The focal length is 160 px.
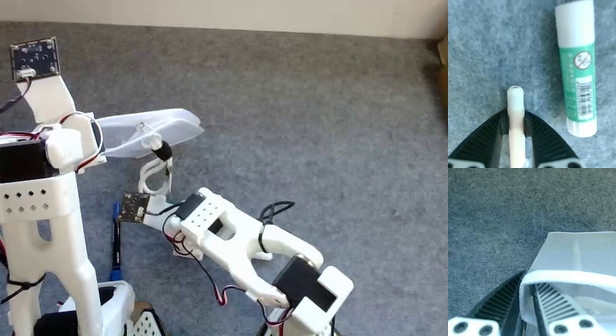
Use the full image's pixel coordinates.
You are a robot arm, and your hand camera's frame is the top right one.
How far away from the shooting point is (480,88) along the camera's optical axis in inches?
4.23

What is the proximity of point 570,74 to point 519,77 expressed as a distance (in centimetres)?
3.4

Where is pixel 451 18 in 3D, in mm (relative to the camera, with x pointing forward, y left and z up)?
(90, 47, 38)

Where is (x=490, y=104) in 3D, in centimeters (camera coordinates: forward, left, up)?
(11.2, 3.0, -1.5)

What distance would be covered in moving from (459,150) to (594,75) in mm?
84

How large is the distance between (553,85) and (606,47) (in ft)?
0.132

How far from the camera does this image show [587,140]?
127 mm

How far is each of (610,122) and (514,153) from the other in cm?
7.5

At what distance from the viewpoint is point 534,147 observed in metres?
0.086

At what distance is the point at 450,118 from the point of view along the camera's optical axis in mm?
115

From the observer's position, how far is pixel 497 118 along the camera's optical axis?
10.6 cm

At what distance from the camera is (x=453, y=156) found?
0.077 m

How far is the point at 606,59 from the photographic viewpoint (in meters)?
0.103

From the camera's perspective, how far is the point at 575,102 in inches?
3.80

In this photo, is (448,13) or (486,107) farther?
(486,107)

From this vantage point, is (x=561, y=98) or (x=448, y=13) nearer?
(x=448, y=13)
